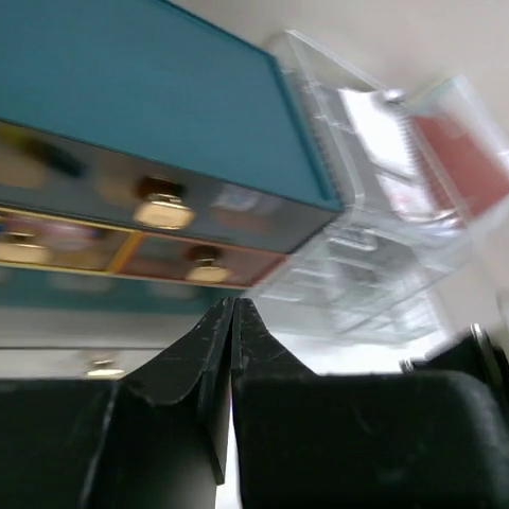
Input: In the photo, does the teal drawer chest located at (108, 95) appear to the left of the hand?
a. No
b. Yes
Output: b
Input: Report the depth value at the teal drawer chest located at (108, 95).
a. 28.6 cm
b. 19.4 cm
c. 42.2 cm
d. 62.3 cm
Output: a
